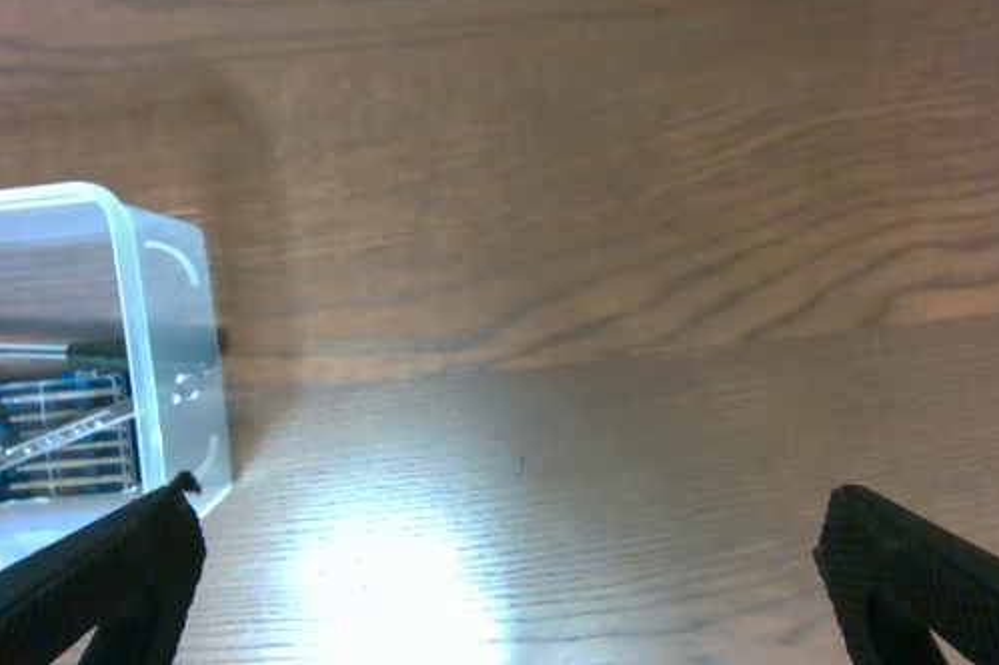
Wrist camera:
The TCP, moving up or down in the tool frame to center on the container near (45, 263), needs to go 2.7 inches down.
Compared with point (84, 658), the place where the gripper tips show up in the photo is higher.
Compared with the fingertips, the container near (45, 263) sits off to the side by 10.9 inches to the left.
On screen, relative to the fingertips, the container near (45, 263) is higher.
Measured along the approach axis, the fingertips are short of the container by 11.3 inches.
